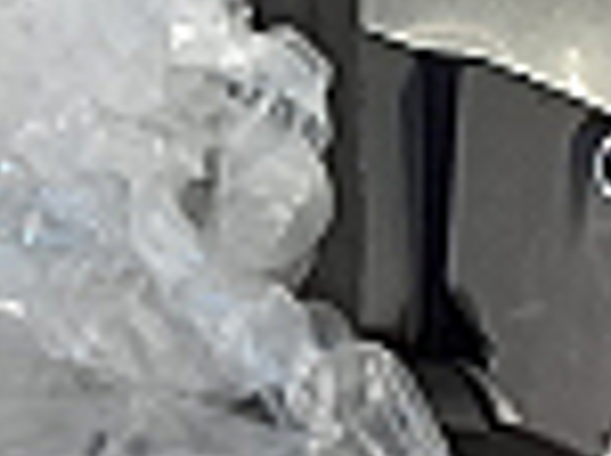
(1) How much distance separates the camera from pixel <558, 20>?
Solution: Somewhere near 1045 mm.
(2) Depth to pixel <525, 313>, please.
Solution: It's 618 mm away.
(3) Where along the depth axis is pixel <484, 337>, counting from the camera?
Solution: About 581 mm.
